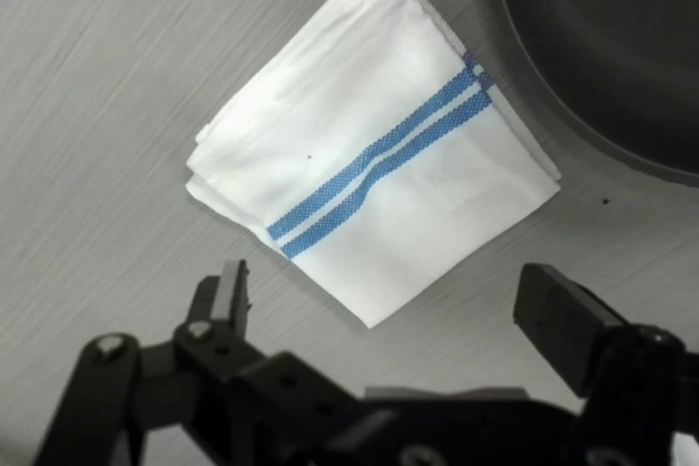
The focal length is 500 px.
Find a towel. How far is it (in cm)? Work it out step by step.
Location: (369, 157)
Opposite edges: (261, 240), (478, 64)
Apparent size = sqrt((478 - 261)^2 + (240 - 64)^2) = 279 px
Actual size ≈ 15.6 cm
Distance = focal length * actual size / apparent size = 500 * 15.6 / 279 = 28.0 cm
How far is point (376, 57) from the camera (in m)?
0.253
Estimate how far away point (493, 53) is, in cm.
25.7
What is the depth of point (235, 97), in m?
0.259
